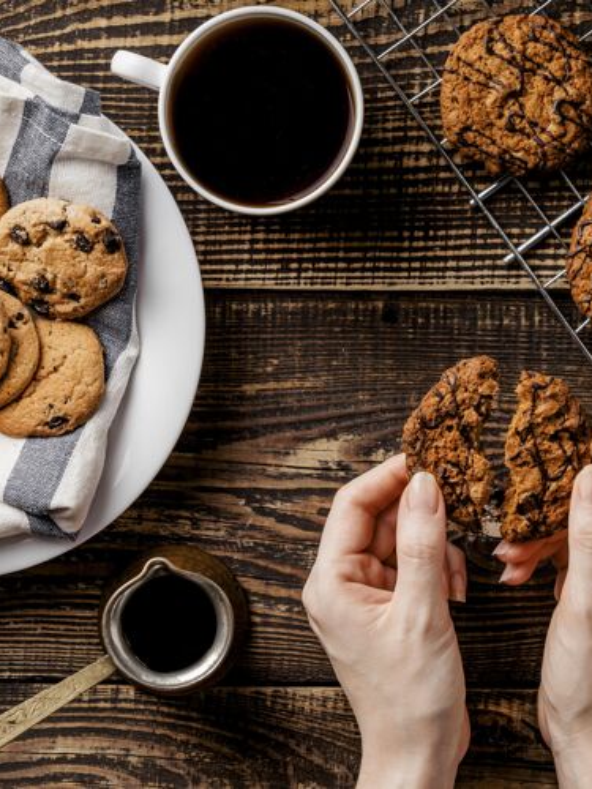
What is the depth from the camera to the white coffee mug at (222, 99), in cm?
80.9
